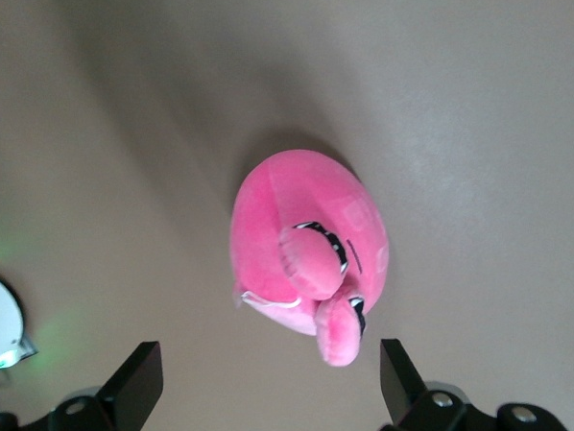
From the look of it, the surface at [514, 81] is 357 mm from the camera.
Of the surface at [166, 338] and the surface at [294, 173], the more remote from the camera is the surface at [166, 338].
In this image, the depth of the surface at [245, 421] is roughly 542 mm.
